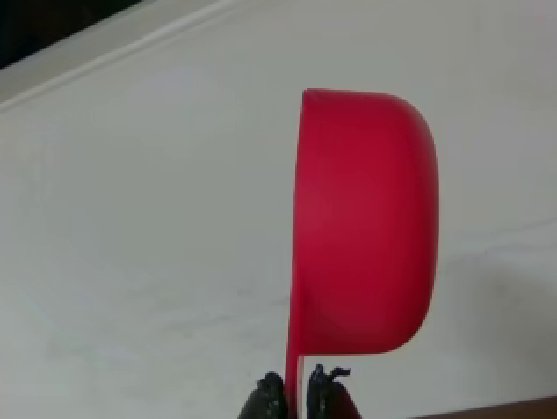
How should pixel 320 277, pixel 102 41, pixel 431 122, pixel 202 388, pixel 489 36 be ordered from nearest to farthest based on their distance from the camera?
1. pixel 320 277
2. pixel 489 36
3. pixel 431 122
4. pixel 102 41
5. pixel 202 388

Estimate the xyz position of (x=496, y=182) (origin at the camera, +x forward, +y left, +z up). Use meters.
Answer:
(0.372, -0.143, 0.018)

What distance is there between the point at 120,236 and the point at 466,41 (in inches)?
11.38

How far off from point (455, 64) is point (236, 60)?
0.455 ft

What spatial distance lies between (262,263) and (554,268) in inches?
8.21

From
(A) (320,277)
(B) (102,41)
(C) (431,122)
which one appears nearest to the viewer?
(A) (320,277)

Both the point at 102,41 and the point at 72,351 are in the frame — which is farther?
the point at 72,351

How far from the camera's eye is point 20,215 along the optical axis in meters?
0.465

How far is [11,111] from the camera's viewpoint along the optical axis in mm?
428

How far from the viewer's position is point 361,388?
1.544ft

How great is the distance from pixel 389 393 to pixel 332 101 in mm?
411

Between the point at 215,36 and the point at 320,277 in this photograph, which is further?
the point at 215,36

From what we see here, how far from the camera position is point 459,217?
38.8 centimetres

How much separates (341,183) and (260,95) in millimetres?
298

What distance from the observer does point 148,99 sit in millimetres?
401

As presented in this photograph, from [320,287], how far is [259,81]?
30.3cm

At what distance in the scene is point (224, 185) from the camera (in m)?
0.415

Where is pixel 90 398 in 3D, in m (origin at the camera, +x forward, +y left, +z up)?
(0.543, 0.181, -0.182)

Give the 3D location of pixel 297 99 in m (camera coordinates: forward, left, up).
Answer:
(0.378, -0.013, 0.072)

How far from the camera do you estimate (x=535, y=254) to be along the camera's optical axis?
388 mm

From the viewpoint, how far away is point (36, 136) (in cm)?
43.2

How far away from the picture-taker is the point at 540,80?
1.116 ft
